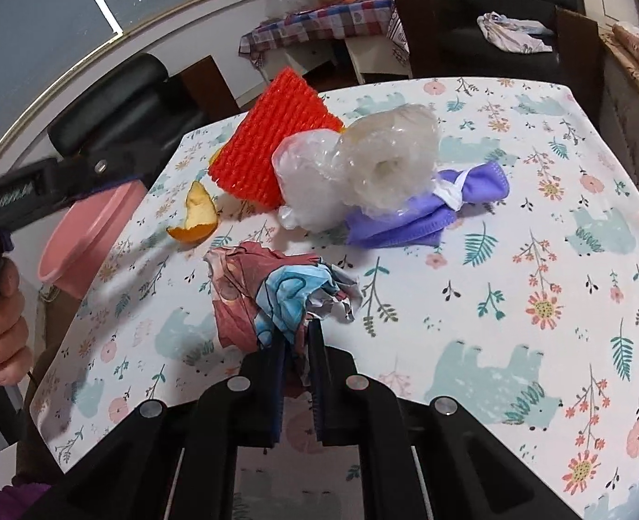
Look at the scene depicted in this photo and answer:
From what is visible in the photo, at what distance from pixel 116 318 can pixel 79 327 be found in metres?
0.062

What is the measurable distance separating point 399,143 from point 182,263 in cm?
18.4

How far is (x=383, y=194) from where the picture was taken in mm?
99

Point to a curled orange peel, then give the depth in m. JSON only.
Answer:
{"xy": [198, 217], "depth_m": 0.224}

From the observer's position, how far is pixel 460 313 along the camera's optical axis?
0.404ft

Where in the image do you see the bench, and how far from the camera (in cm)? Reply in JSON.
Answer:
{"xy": [533, 231], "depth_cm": 13.2}

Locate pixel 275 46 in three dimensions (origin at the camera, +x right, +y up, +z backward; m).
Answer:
(-0.271, 1.462, -1.532)

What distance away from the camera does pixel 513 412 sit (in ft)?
0.285

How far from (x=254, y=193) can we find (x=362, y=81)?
169.6cm

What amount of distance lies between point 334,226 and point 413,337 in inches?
3.16

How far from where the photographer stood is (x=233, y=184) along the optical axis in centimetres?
18.5

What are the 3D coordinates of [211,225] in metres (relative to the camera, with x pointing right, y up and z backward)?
(-0.086, 0.027, -0.214)

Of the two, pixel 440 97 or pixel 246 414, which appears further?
pixel 440 97

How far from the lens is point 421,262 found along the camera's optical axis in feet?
0.482

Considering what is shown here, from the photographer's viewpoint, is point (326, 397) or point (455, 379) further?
point (455, 379)

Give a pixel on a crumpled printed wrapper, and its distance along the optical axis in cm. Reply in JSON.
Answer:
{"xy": [282, 296], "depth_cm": 10.8}

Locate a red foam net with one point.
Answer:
(271, 144)

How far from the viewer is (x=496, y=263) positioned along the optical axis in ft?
0.429

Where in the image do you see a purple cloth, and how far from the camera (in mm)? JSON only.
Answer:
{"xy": [417, 212], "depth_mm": 137}

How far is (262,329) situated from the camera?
0.115m

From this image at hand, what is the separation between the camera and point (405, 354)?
0.121 m

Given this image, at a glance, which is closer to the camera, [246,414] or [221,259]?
[246,414]
